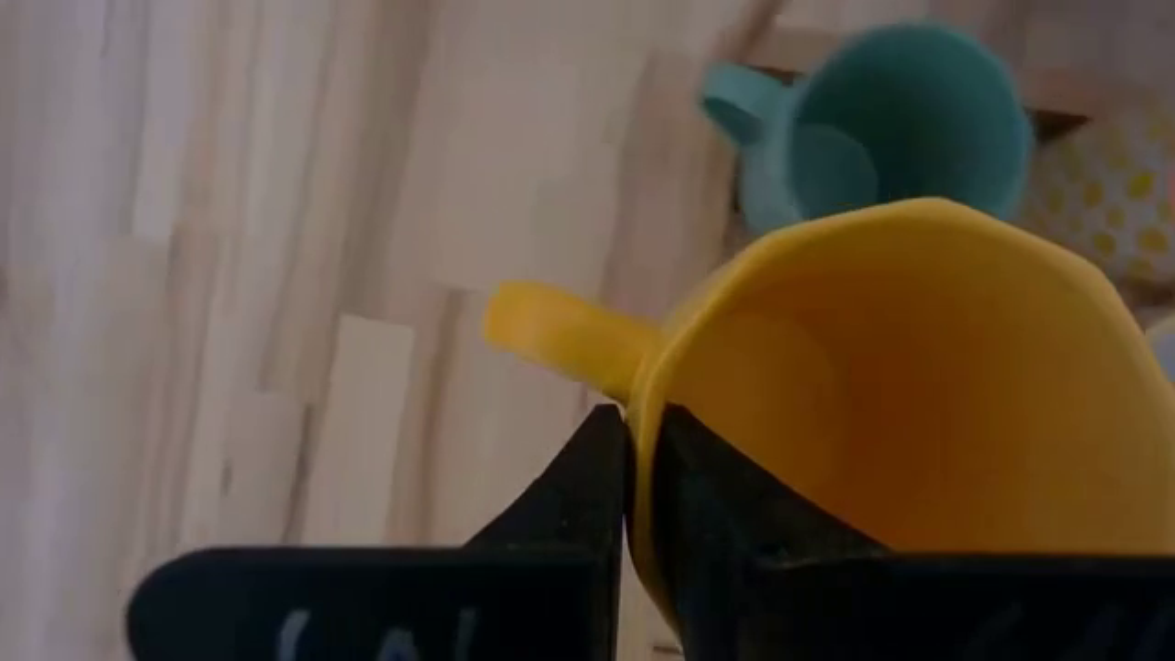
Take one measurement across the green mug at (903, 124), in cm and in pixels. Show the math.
Actual size ≈ 11.2 cm
Endpoints: (726, 135), (1028, 117)
Size in pixels = √((1028 − 726)² + (135 − 117)²) = 303 px
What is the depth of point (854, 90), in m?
0.254
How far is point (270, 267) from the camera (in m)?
0.316
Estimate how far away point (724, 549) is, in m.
0.067
